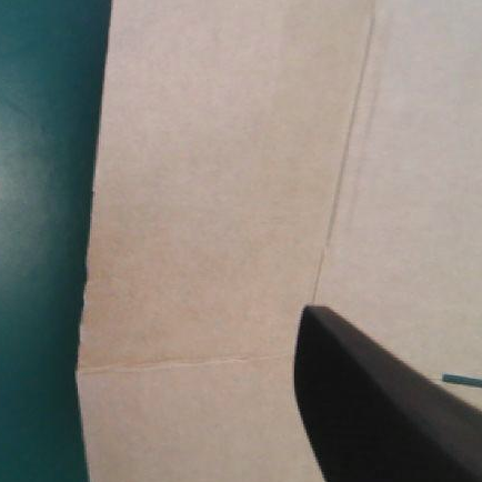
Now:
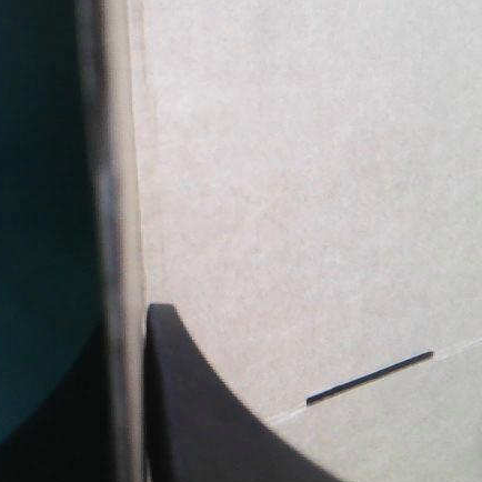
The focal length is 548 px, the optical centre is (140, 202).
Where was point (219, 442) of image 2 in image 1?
on the gripper
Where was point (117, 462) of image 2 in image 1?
on the gripper
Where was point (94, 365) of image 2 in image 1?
on the gripper
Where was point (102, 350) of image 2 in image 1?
on the gripper
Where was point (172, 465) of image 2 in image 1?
on the gripper
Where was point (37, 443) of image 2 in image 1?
on the gripper
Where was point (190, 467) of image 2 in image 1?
on the gripper
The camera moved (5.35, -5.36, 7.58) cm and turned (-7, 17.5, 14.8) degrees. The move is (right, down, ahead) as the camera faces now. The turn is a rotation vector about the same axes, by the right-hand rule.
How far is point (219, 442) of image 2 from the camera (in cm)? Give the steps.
Same point in image 1: it moves with the camera, so can't triangulate
Depth by eye ≈ 6.9 cm
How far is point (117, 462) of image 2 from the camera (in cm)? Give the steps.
Same point in image 1: it moves with the camera, so can't triangulate
Depth by eye ≈ 6.5 cm
